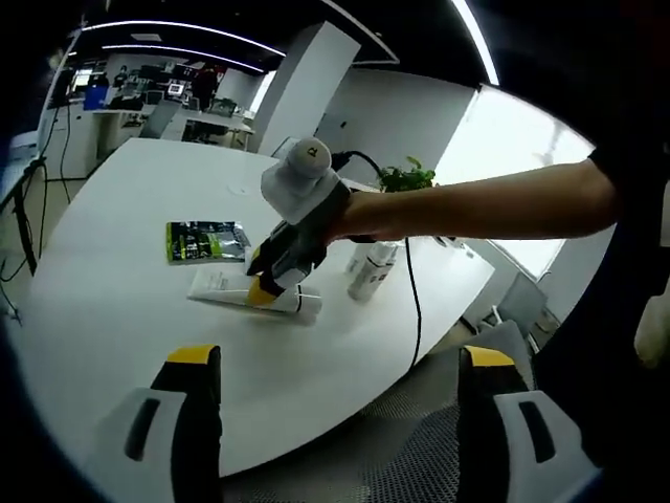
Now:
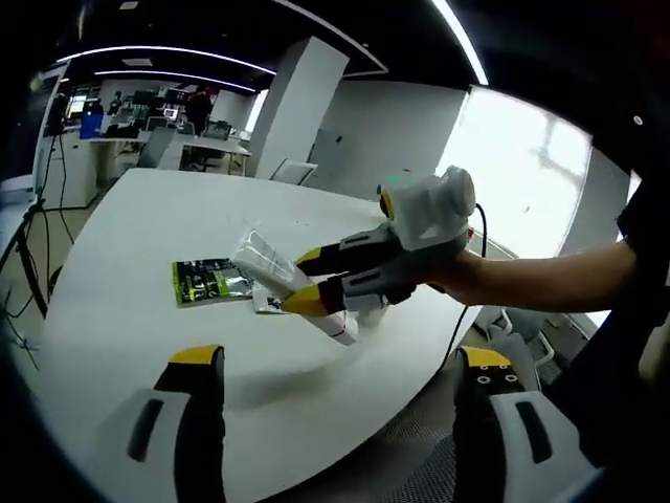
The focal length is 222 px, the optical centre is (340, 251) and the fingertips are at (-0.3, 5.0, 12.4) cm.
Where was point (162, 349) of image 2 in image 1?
[153, 304]
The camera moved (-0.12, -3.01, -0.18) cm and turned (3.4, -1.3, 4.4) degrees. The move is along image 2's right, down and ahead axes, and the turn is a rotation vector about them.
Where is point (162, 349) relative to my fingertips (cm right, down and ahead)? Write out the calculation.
In image 1: (153, 304)
Lens distortion: too large to triangulate
Depth by eye ≈ 19.5 cm
Right of the camera ≈ -22.8 cm
Down from the camera ≈ 12.6 cm
From the fingertips = (right, down, depth) - fingertips = (-22.8, 12.6, 19.5) - (-0.3, 5.0, 12.4) = (-22.5, 7.6, 7.1) cm
Would the fingertips close on that exact spot? no
